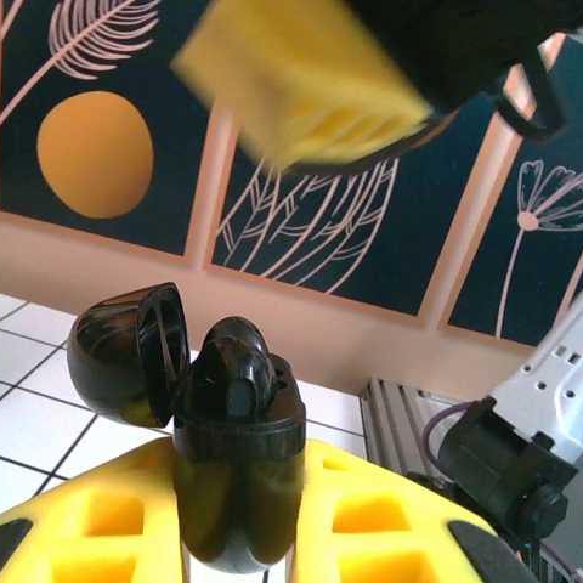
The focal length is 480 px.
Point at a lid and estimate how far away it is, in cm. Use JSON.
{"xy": [126, 346], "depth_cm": 7.1}
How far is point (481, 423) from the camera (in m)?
0.380
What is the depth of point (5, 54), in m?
0.665
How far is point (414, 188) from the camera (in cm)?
63.3
